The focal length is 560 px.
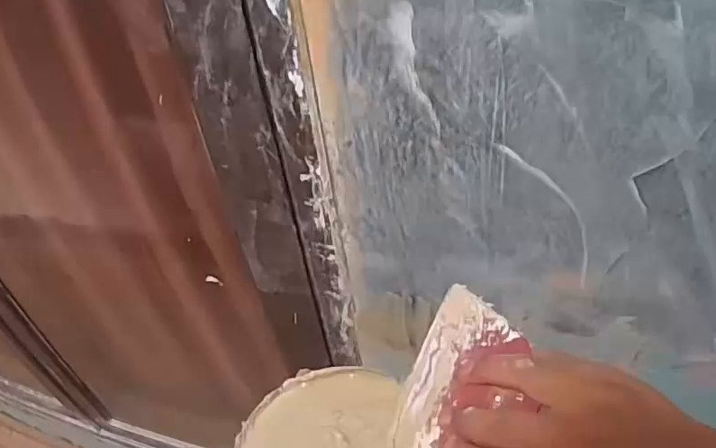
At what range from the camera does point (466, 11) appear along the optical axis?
1.064 ft

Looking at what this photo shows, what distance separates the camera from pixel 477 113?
37.3cm

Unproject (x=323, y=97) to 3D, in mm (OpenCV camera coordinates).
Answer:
(-25, -92, 398)

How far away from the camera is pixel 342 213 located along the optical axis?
1.570 feet

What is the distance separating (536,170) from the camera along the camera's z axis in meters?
0.39

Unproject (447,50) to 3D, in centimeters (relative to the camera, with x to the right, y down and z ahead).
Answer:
(5.8, -11.4, 34.8)

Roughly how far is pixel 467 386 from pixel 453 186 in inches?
6.75

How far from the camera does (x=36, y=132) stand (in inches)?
33.86

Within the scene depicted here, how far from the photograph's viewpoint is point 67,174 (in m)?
0.92

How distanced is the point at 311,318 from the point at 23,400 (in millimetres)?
1188

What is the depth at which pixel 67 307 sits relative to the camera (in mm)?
1167

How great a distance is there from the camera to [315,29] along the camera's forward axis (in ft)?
1.18

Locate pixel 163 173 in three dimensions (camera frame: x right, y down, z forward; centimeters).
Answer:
(-33.5, -9.1, 91.4)

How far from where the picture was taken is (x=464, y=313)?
1.120 feet
